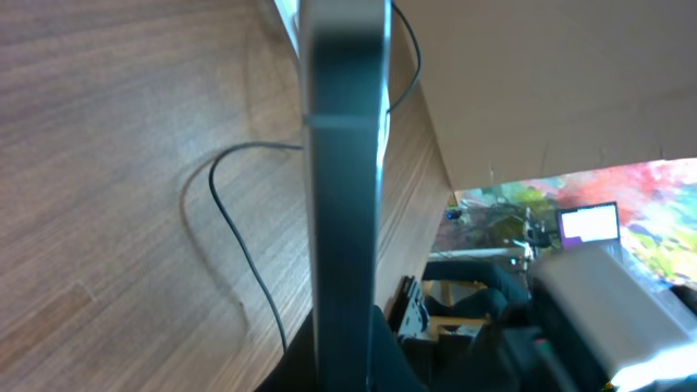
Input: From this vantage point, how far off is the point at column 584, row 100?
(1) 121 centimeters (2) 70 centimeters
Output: 2
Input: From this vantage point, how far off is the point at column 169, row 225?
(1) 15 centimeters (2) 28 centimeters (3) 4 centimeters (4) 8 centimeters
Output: 2
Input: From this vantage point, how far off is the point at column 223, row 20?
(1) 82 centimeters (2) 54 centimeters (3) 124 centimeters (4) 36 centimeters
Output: 4
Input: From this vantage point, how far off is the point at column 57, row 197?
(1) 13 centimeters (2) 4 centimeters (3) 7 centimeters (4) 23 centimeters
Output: 4
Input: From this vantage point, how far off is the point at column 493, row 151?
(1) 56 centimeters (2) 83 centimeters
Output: 2
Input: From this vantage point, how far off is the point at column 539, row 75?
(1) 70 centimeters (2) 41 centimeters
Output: 1
